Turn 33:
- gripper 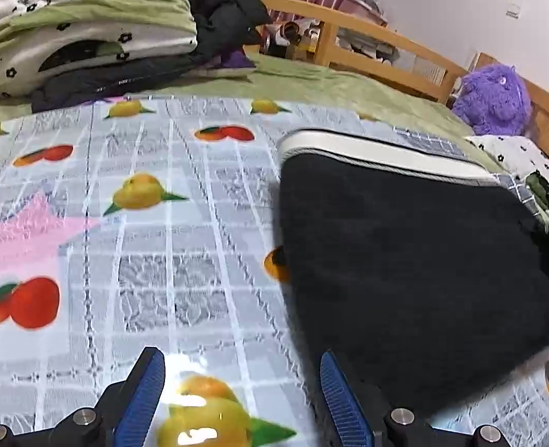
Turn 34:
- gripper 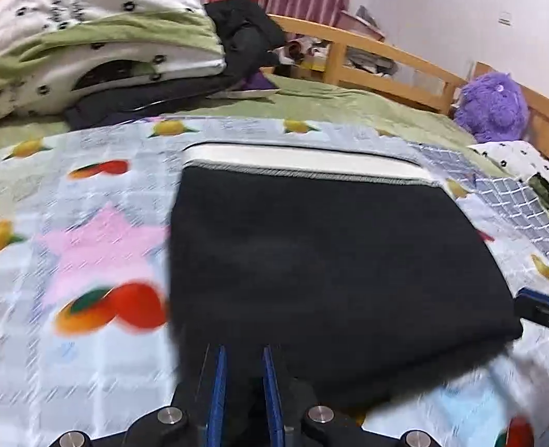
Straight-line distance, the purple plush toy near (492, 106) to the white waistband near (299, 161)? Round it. 133 cm.
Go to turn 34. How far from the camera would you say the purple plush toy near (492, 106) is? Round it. 112 cm.
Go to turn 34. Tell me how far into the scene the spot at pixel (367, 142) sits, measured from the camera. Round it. 64 cm.
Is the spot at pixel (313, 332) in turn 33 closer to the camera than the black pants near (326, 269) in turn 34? Yep.
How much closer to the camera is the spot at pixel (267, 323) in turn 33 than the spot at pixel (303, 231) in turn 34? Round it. 5 cm.
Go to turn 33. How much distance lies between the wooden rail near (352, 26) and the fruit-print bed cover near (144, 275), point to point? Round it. 118 cm.
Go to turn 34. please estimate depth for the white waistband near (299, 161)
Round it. 33 cm.
